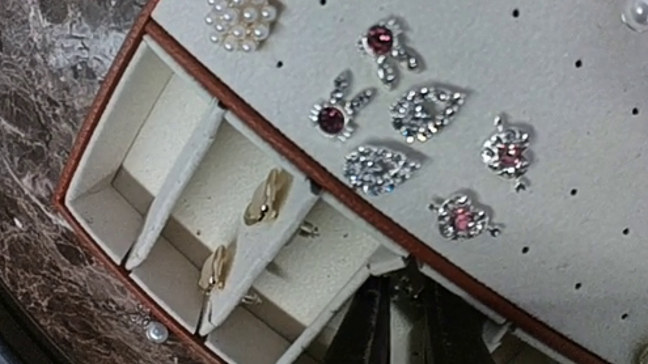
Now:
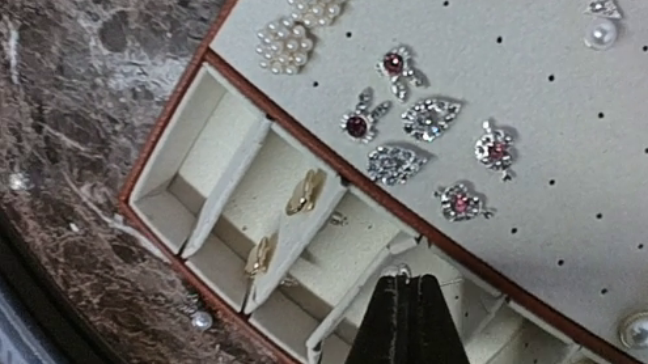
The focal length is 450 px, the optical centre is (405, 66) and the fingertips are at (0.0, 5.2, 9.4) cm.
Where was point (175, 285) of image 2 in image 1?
[126, 292]
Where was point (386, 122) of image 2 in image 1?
[369, 115]
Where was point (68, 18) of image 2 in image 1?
out of view
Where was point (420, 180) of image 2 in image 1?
[411, 188]
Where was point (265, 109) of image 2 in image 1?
[216, 94]
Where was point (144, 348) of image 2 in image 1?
[98, 357]
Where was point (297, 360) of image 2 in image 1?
out of view
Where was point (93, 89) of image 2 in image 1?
[32, 67]
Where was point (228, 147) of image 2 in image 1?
[177, 137]
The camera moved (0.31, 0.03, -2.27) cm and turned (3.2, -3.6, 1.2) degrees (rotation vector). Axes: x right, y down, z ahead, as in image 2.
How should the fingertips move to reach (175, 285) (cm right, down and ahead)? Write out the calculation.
Match in image 1: (126, 292)
Lens distortion: too large to triangulate
Depth by eye: about 13.8 cm
Right of the camera: about -8.5 cm
Down from the camera: about 8.1 cm
Offset = (right, down, depth) - fingertips = (-8.5, 8.1, 13.8) - (0.0, 5.2, 9.4) = (-8.5, 2.9, 4.4) cm
Between the fingers? no
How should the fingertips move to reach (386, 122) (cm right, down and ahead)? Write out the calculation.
Match in image 1: (369, 115)
Lens distortion: small
With the camera's turn undone = (369, 115) rotated by (-3.2, 3.6, -1.2) degrees = (398, 141)
Shift in y = 141 - 122 = 19 px
Pixels from centre = 141 - 66 = 75 px
Depth = (focal length * move down - pixels from centre * move ahead) / shift = (450 * 0.03 - 75 * (-2.27)) / 19 = (13.5 - (-170.25)) / 19 = 183.75 / 19 = 9.7 cm
Right of the camera = (x - centre x) * depth / focal length = (386 - 405) * 9.7 / 450 = -0.4 cm
Down from the camera = (y - centre y) * depth / focal length = (122 - 66) * 9.7 / 450 = 1.2 cm
Offset = (right, down, depth) - fingertips = (-0.4, 1.2, 9.7) - (0.0, 5.2, 9.4) = (-0.4, -4.0, 0.3) cm
Between the fingers? no
